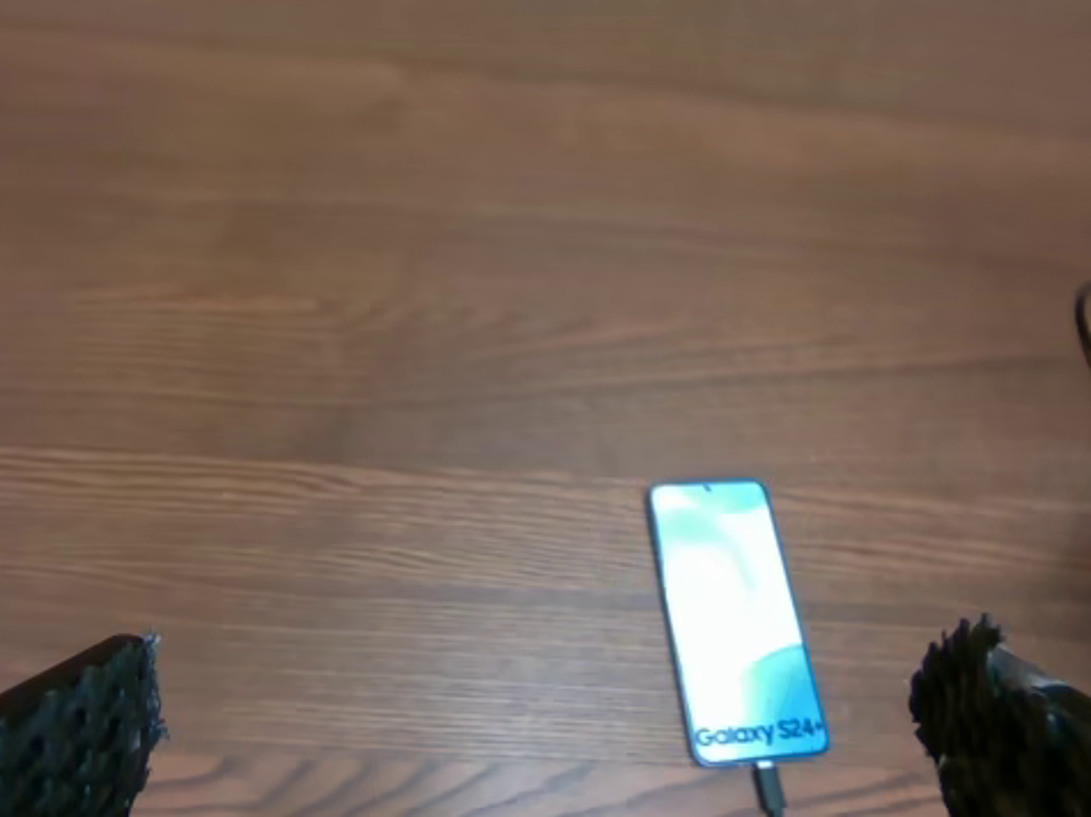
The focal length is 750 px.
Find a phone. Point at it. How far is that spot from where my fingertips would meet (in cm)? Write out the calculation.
Where the fingertips would meet: pixel (511, 678), depth ≈ 9.5 cm
Phone: pixel (743, 666), depth ≈ 41.0 cm
Forward = object depth - fingertip depth = 41.0 - 9.5 = 31.5 cm
Right of the fingertips ≈ 12.4 cm
Down from the fingertips ≈ 10.6 cm
Straight-line distance = √(forward² + right² + down²) = √(31.5² + 12.4² + 10.6²) = 35.5 cm
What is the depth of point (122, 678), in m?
0.091
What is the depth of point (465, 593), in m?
0.421
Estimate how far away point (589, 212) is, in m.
0.569
